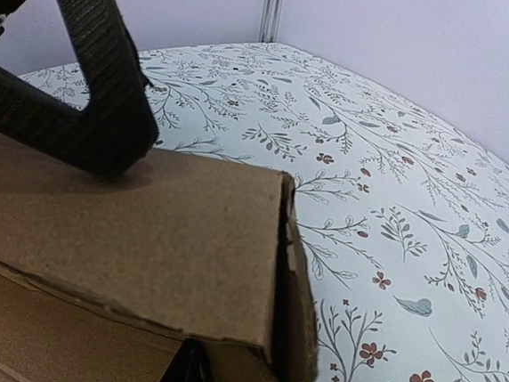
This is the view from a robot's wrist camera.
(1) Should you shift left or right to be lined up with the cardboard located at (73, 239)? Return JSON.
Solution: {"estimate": "left"}
